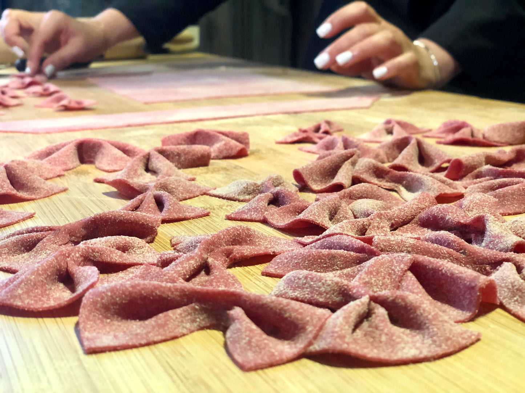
Measured from the camera, pixel <239, 219> is 51.8 cm away.
From where the picture was taken, the gold bracelet is about 89.1 cm away.
The segment joining pixel <382, 153> and the gold bracelet at <433, 61> has a length of 32.3 cm.
The photo places pixel <500, 334> at a depth of 44.2 cm.
The 3D distance between pixel <239, 219> and pixel <500, 334> comes to 17.2 cm.
